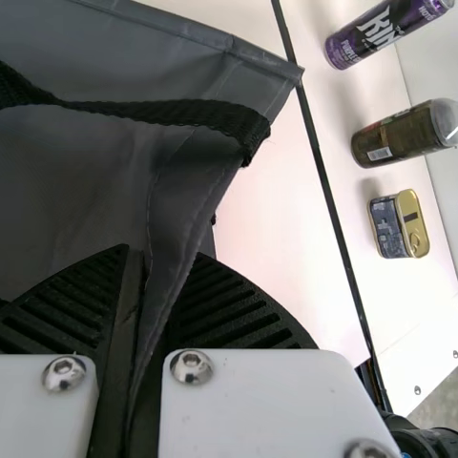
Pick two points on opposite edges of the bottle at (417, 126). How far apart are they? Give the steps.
Physical size ~ 6.4 cm
Edges: (412, 107), (424, 153)
Size in pixels = sqrt((424 - 412)**2 + (153 - 107)**2) = 48 px
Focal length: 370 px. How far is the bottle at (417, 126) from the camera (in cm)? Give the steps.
Distance from the camera = focal length * physical size / size in pixels = 370 * 6.4 / 48 = 49.3 cm
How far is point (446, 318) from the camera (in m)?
0.653
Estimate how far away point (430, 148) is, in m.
0.497
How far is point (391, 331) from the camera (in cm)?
56.5
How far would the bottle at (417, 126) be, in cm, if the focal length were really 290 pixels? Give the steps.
Distance from the camera = focal length * physical size / size in pixels = 290 * 6.4 / 48 = 38.7 cm
